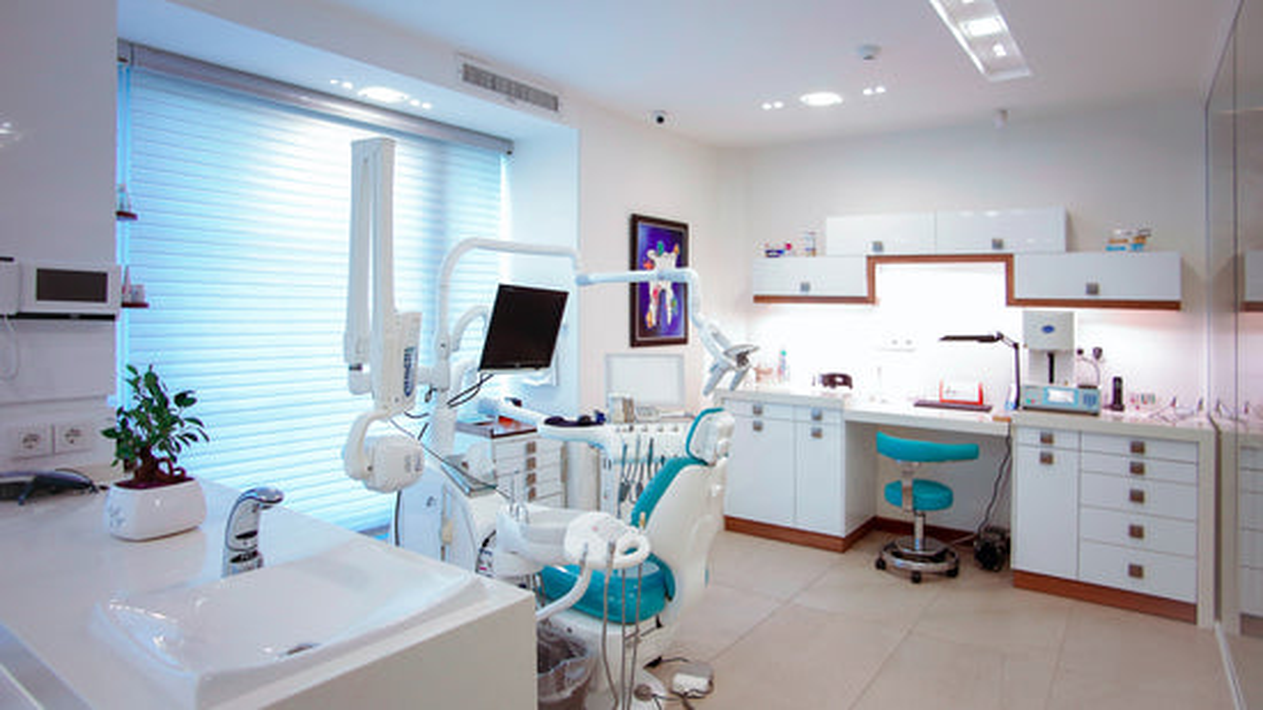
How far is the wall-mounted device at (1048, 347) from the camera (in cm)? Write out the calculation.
Opposite edges: (1048, 310), (1048, 384)
Physical size ≈ 40.4 cm
Apparent size = 384 - 310 = 74 px
Focal length ≈ 740 px
Distance = focal length × physical size / apparent size = 740 × 40.4 / 74 = 404.0 cm
